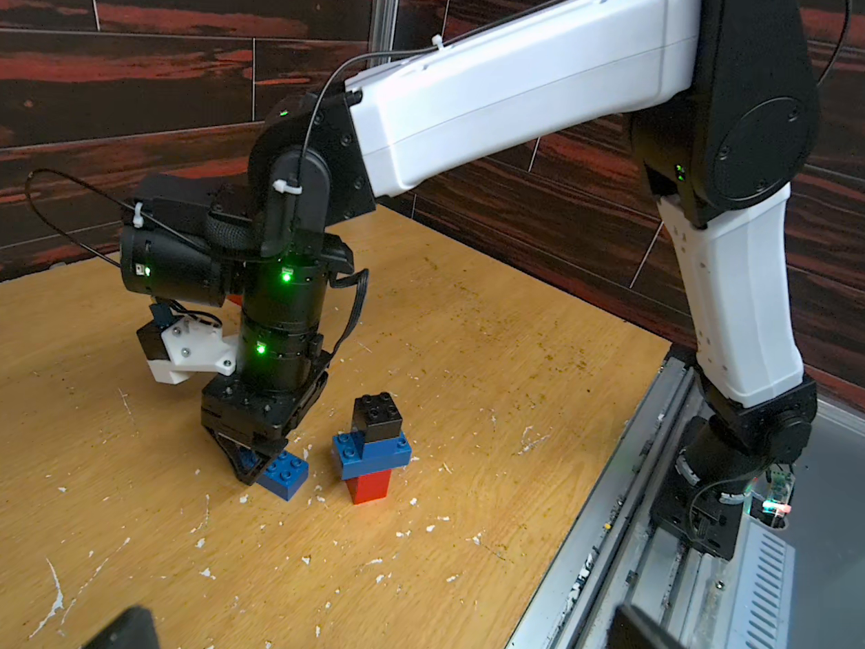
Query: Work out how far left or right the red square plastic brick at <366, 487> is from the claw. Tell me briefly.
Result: Estimate: 0.003 m left.
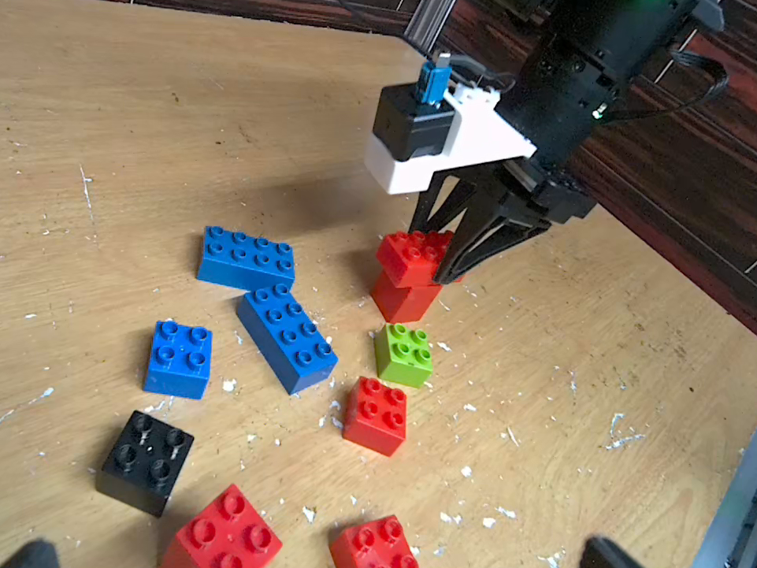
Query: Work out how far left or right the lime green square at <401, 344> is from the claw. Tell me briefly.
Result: Estimate: 0.066 m right.
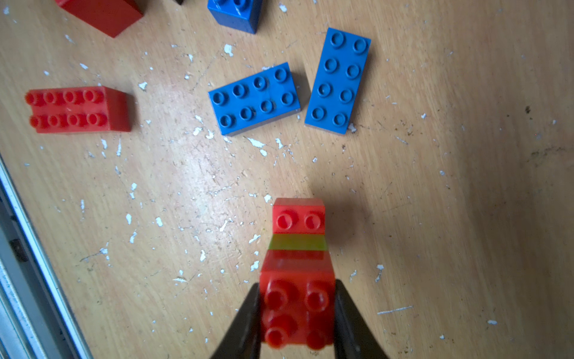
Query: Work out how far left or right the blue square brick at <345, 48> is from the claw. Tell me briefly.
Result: Estimate: 0.037 m right.
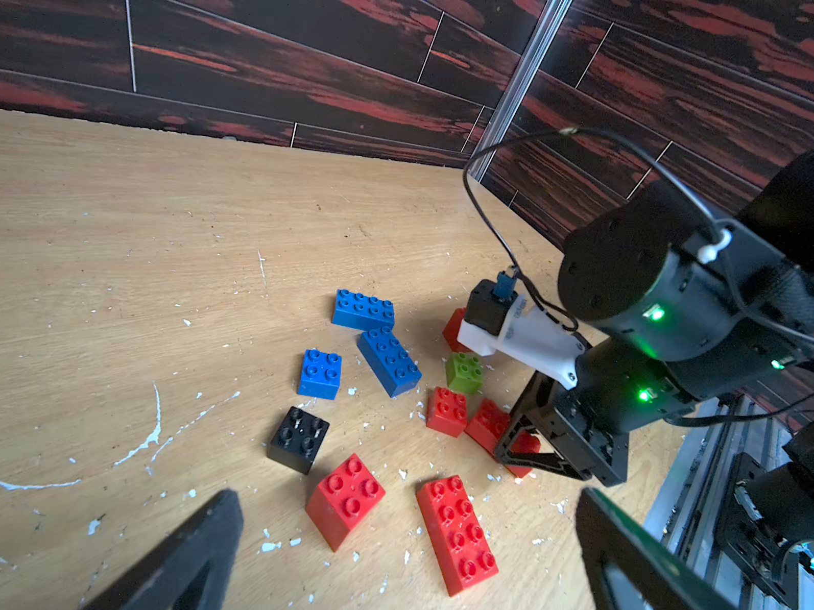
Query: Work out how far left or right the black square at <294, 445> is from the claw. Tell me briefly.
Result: Estimate: 0.069 m left.
